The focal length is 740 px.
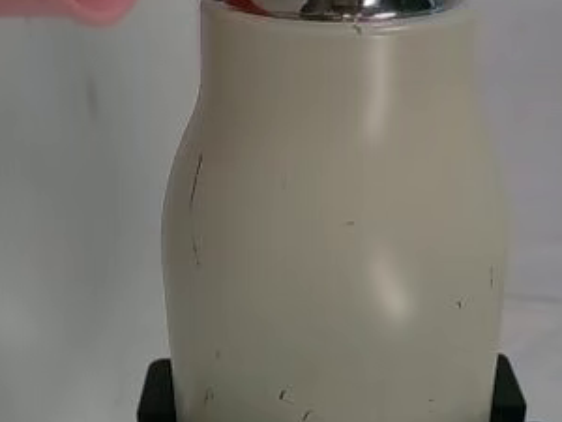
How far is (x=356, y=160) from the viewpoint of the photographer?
0.392 ft

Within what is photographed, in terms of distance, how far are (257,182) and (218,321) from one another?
0.03 m

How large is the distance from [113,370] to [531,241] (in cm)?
30.3

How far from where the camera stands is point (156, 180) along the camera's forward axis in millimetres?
392

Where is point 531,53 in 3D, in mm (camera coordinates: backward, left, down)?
(-498, -173, -109)

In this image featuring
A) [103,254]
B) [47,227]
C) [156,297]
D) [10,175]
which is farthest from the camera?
[156,297]

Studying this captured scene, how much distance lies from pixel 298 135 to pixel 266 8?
0.070 feet

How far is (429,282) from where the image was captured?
0.13m

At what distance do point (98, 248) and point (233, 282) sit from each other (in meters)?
0.20

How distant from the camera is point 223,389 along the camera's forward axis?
0.14m

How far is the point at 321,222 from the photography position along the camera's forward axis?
0.12m

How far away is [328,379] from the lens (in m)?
0.13

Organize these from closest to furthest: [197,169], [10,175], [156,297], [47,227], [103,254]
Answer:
[197,169]
[10,175]
[47,227]
[103,254]
[156,297]

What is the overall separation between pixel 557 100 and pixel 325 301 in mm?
423

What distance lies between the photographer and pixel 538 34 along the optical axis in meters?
0.50

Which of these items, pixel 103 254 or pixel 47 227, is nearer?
pixel 47 227

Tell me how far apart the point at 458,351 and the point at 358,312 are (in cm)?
2.5

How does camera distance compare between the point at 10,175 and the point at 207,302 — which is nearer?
the point at 207,302

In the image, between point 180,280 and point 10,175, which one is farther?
point 10,175

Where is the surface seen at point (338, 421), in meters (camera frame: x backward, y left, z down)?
(-0.138, -0.010, 0.038)

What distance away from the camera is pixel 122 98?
35.2cm

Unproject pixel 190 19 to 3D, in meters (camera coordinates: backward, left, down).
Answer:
(-0.459, 0.057, -0.121)

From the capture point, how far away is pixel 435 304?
5.16 inches
